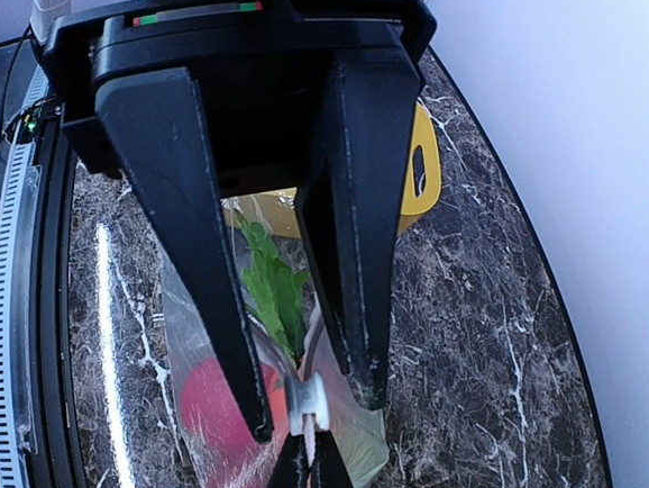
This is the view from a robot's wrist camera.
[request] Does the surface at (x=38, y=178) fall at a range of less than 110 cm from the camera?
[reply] Yes.
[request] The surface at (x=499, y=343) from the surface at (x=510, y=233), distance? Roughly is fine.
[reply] 19 cm.
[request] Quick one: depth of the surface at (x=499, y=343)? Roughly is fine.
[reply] 49 cm.
